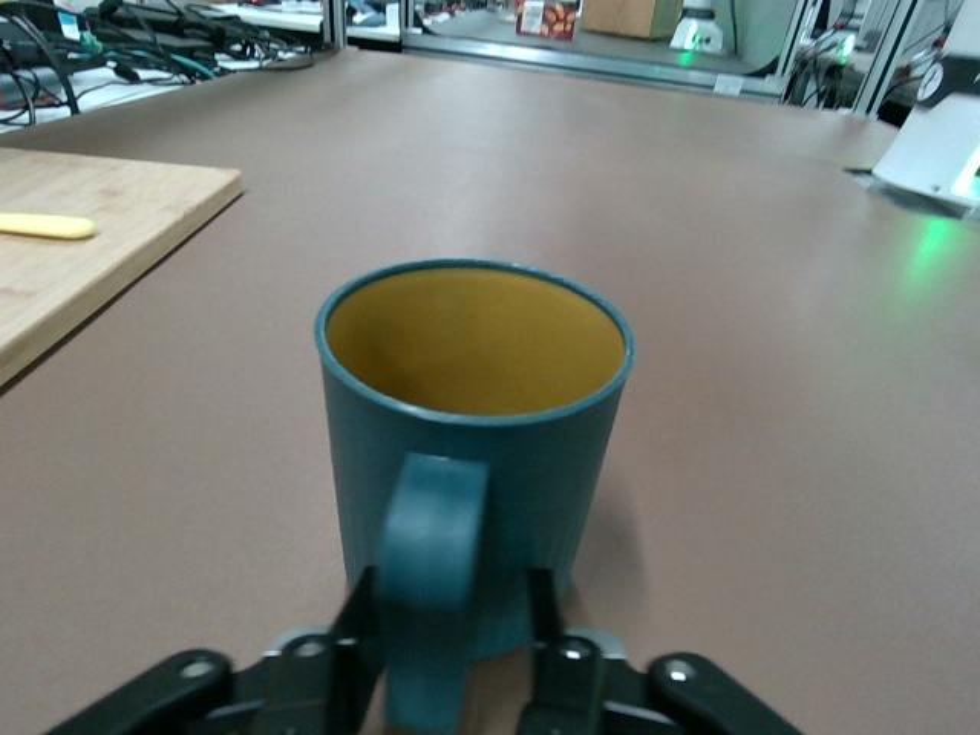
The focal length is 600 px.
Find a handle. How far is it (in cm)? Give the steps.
Pixel: (434, 524)
Endpoints: (377, 588), (470, 598)
Apparent size = sqrt((470 - 377)^2 + (598 - 588)^2) = 94 px
Real size: about 1.8 cm
Distance from the camera = focal length * real size / apparent size = 600 * 1.8 / 94 = 11.5 cm
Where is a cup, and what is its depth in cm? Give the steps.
Pixel: (475, 374)
Endpoints: (464, 260), (514, 648)
Apparent size = sqrt((514 - 464)^2 + (648 - 260)^2) = 391 px
Real size: about 11.4 cm
Distance from the camera = focal length * real size / apparent size = 600 * 11.4 / 391 = 17.5 cm
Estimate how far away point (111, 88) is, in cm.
74.8
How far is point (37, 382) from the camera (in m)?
0.256
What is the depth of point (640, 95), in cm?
111.9
